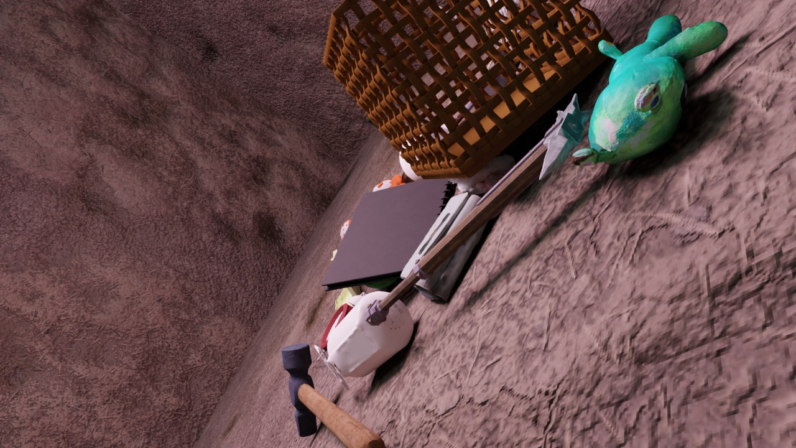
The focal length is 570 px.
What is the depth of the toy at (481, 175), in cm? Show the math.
Edge pixels: (456, 188), (515, 161)
True size across the line of sight: about 7.9 cm
Size in pixels = sqrt((515 - 456)^2 + (188 - 161)^2) = 65 px
Distance from the camera = focal length * true size / size in pixels = 570 * 7.9 / 65 = 69.3 cm
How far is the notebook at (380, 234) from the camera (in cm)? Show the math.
Edge pixels: (323, 285), (453, 186)
True size across the line of sight: about 24.5 cm
Size in pixels = sqrt((453 - 323)^2 + (285 - 186)^2) = 163 px
Distance from the camera = focal length * true size / size in pixels = 570 * 24.5 / 163 = 85.7 cm
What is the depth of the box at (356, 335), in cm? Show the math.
Edge pixels: (324, 363), (403, 303)
True size across the line of sight: about 12.5 cm
Size in pixels = sqrt((403 - 324)^2 + (363 - 303)^2) = 99 px
Distance from the camera = focal length * true size / size in pixels = 570 * 12.5 / 99 = 72.0 cm
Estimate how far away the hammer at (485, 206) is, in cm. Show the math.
Edge pixels: (586, 110), (378, 324)
True size across the line of sight: about 29.0 cm
Size in pixels = sqrt((586 - 378)^2 + (324 - 110)^2) = 298 px
Distance from the camera = focal length * true size / size in pixels = 570 * 29.0 / 298 = 55.5 cm
